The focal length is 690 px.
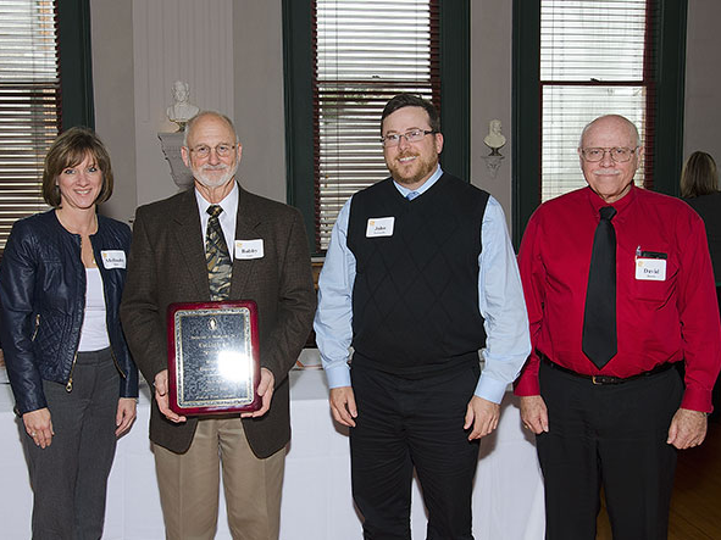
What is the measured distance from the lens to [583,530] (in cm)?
206

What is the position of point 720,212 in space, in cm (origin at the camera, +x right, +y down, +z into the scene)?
(222, -35, 426)

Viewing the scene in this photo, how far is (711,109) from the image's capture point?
6.19 metres

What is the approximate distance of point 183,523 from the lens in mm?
1981

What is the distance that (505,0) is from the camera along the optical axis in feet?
19.1

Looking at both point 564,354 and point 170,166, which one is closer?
point 564,354

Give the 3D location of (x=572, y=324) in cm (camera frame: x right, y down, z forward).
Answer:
(61, 16, 199)

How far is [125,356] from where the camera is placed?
207 centimetres

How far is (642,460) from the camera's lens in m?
1.95

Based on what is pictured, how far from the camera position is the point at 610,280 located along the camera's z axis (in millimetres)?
1971

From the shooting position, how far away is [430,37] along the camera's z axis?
5776 millimetres

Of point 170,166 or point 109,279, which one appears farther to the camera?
point 170,166

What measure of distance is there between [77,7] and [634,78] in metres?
4.71

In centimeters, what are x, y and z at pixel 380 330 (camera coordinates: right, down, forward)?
(6, 18, 201)

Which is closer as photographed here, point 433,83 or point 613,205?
point 613,205

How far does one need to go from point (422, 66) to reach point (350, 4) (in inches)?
30.4

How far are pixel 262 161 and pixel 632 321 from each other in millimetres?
4076

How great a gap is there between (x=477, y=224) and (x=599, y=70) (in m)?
4.77

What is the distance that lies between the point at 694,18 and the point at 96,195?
5837 millimetres

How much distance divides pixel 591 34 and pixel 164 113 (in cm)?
369

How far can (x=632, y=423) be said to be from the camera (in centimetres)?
194
